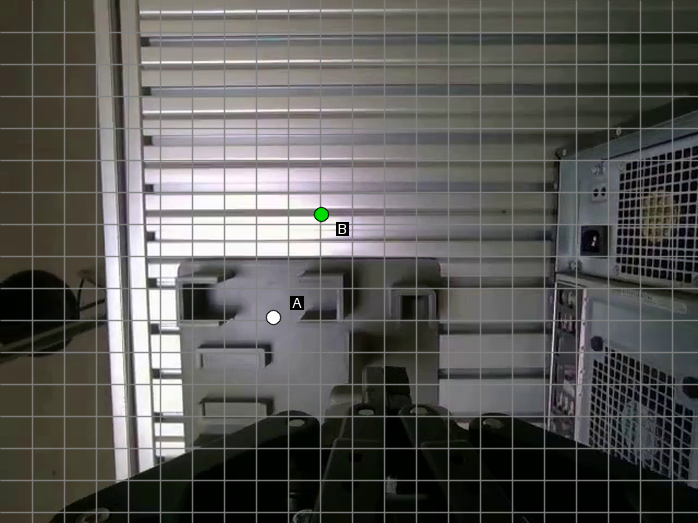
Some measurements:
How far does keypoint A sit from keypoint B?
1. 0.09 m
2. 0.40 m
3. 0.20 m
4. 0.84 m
1
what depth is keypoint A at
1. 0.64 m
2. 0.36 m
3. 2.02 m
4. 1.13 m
2
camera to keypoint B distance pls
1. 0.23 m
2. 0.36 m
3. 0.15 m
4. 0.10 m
2
